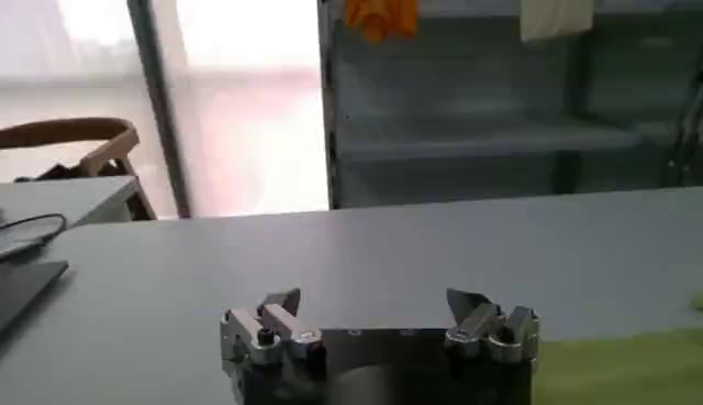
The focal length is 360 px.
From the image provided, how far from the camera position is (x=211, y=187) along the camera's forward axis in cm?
166.8

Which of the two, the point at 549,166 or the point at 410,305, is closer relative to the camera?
the point at 410,305

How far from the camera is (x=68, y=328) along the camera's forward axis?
0.968 ft

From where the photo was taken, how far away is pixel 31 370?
0.26 meters

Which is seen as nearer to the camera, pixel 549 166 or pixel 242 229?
pixel 242 229

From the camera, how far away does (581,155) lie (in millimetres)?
1345

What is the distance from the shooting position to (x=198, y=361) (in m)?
0.26

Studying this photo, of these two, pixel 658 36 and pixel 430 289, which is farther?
pixel 658 36

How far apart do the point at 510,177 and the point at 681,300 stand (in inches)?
48.49

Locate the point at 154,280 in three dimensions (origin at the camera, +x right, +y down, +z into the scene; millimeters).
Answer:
(-196, 72, 355)

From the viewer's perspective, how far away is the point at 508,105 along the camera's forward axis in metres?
1.38

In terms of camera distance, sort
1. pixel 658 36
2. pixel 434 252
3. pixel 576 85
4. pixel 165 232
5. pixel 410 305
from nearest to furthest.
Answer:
pixel 410 305, pixel 434 252, pixel 165 232, pixel 658 36, pixel 576 85

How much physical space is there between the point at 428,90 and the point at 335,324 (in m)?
1.21

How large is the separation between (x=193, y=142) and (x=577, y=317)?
1608 mm

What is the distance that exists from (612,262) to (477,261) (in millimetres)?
131

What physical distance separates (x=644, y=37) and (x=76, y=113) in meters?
2.12

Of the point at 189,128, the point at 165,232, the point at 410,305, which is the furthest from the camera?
the point at 189,128

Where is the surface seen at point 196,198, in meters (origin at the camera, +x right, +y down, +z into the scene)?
(-0.730, -0.039, 1.686)

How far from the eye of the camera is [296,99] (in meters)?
1.52

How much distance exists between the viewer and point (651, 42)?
1.09 m

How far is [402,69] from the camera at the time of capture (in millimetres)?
1300

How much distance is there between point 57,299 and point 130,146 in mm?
1131

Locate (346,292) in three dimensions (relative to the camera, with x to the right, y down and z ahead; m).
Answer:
(-0.006, 0.077, 0.327)
